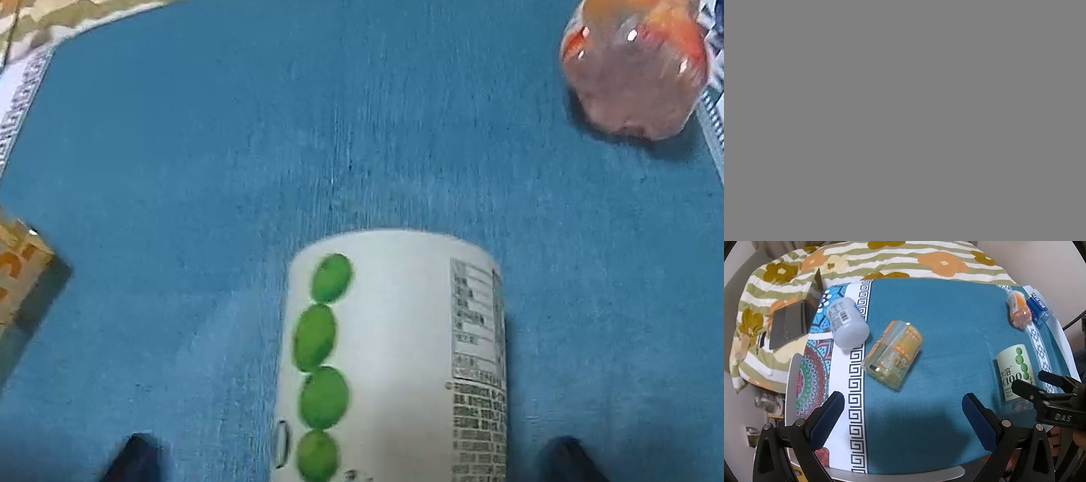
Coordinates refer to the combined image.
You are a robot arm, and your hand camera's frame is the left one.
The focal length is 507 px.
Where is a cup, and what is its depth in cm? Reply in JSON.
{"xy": [393, 429], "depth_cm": 10.4}
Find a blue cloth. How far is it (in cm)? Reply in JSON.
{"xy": [265, 116], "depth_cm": 22.3}
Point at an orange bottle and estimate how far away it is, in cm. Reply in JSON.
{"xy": [636, 50], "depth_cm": 13.6}
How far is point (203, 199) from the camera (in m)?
0.215
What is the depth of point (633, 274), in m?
0.163
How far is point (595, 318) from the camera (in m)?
0.162
